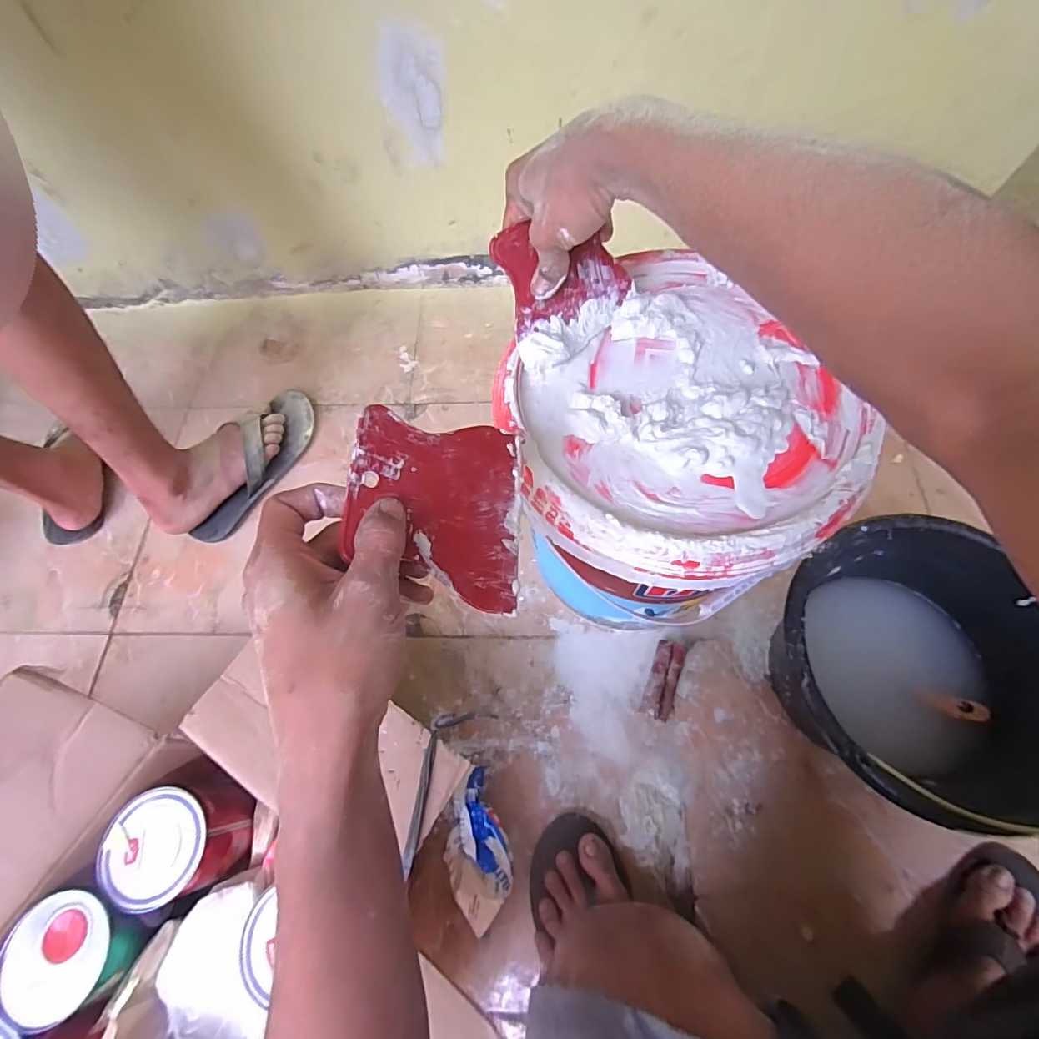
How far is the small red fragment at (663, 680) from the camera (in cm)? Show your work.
Endpoints: (673, 639), (653, 718)
Real size ≈ 10.5 cm
Apparent size = sqrt((673 - 653)^2 + (718 - 639)^2) = 81 px
Focal length ≈ 490 px
Depth = focal length * real size / apparent size = 490 * 10.5 / 81 = 63.5 cm
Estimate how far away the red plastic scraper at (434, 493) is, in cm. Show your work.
Endpoints: (480, 425), (481, 612)
Real size ≈ 11.2 cm
Apparent size = sqrt((481 - 480)^2 + (612 - 425)^2) = 187 px
Depth = focal length * real size / apparent size = 490 * 11.2 / 187 = 29.3 cm
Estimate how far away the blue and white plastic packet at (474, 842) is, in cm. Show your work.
Endpoints: (474, 767), (480, 937)
Real size ≈ 19.5 cm
Apparent size = sqrt((480 - 474)^2 + (937 - 767)^2) = 170 px
Depth = focal length * real size / apparent size = 490 * 19.5 / 170 = 56.2 cm
